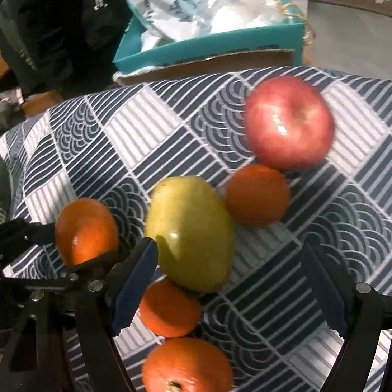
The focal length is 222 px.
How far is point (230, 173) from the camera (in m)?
0.194
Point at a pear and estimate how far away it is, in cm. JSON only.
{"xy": [191, 232], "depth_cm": 12.5}
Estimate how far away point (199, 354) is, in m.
0.108
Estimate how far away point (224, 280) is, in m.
0.138
